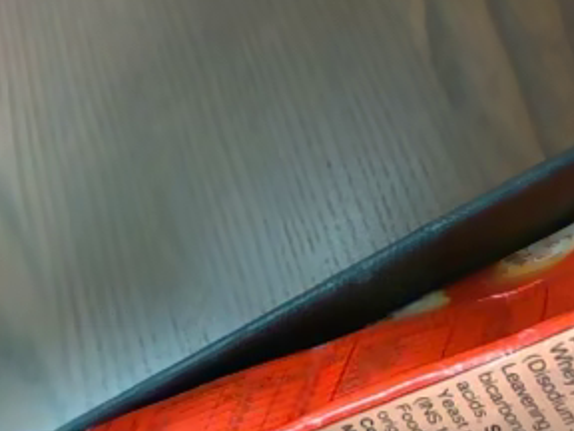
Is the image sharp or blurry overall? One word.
Blurry
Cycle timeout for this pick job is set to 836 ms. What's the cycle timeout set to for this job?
The cycle timeout is 836 ms.
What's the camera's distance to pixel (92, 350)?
0.253 m
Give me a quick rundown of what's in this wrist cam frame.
A grey-brown surface with a wood-like grain fills most of the view, with a dark edge running diagonally below it. At the bottom right is a shiny red package with a pale panel of small printed text that looks like an ingredients list.
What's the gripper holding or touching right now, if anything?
Can't tell, no gripper clearly visible
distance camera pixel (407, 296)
0.109 m
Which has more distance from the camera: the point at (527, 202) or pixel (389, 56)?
pixel (389, 56)
